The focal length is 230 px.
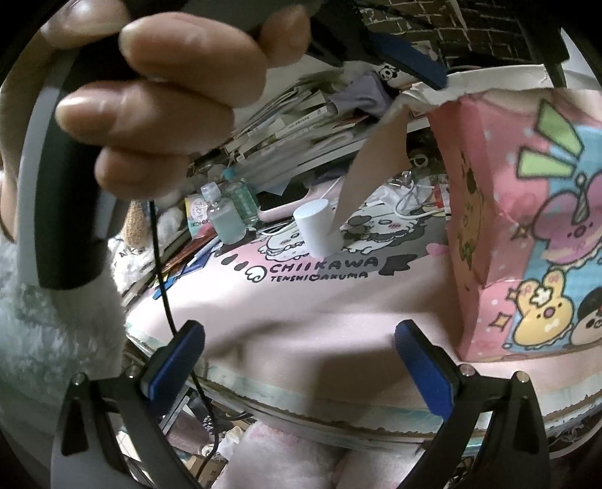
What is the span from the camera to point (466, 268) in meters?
0.11

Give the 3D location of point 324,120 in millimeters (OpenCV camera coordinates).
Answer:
(41, -231, 348)

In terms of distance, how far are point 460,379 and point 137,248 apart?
45.1 centimetres

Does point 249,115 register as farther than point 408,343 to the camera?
Yes

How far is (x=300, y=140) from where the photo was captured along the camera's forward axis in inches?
14.17

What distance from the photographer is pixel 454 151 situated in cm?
12.4

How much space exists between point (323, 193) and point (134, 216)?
12.67 inches

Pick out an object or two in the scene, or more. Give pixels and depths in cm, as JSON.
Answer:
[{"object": "white cylinder", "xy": [318, 227], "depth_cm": 22.3}, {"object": "pink desk mat", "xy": [301, 301], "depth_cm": 20.1}]

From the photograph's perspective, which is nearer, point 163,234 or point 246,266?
point 246,266

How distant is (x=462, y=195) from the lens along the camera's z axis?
0.12m

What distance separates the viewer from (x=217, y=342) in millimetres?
195

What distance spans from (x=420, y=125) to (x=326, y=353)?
0.970 ft

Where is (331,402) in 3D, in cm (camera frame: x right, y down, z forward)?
(1.8, 8.7, 11.5)

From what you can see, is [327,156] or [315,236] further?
[327,156]

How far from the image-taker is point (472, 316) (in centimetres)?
7.9

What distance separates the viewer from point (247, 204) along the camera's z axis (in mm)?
395

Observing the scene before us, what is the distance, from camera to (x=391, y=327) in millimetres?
141

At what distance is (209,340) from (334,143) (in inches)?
12.15
